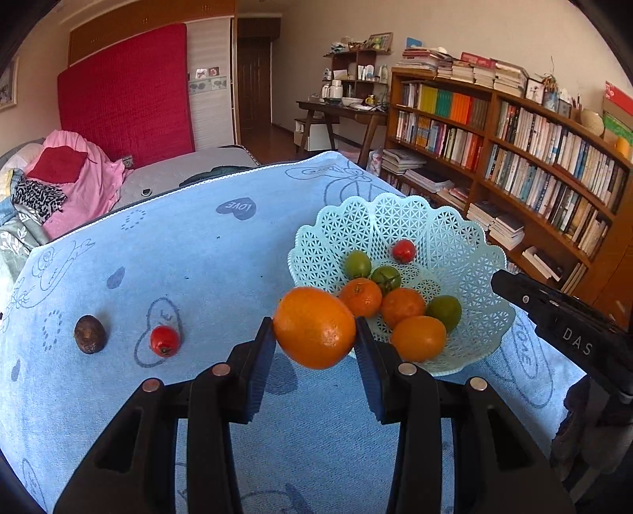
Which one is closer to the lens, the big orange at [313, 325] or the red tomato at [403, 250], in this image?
the big orange
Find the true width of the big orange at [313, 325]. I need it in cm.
approximately 3.9 centimetres
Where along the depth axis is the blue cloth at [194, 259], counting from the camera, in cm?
approximately 27.9 centimetres
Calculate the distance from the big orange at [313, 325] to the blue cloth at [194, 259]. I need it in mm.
approximately 233 millimetres
